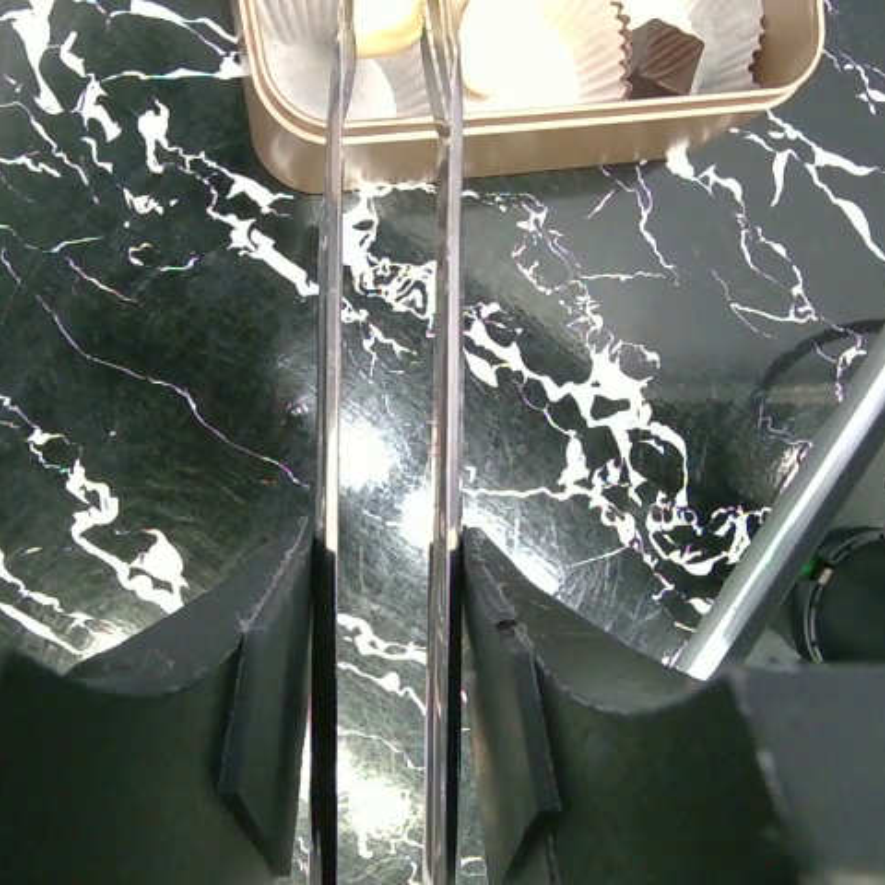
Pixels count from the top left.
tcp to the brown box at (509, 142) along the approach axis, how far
14.5 cm from the fingertips.
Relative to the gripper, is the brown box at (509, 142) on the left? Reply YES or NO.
NO.
